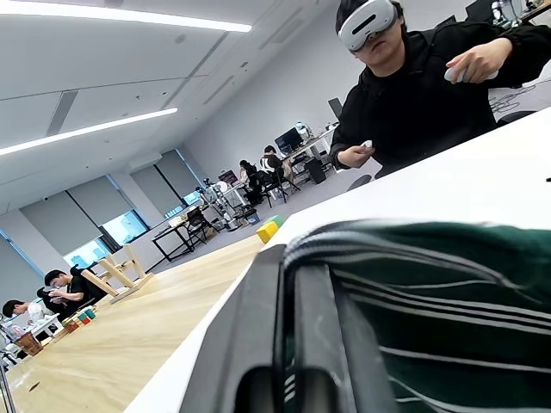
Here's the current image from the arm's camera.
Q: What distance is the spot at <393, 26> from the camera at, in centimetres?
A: 71.0
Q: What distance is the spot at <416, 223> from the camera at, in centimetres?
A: 7.7
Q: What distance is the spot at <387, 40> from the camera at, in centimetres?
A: 72.9
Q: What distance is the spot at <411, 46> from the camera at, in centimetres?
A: 78.5
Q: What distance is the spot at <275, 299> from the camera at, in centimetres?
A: 6.2
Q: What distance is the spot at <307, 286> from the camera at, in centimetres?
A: 6.3
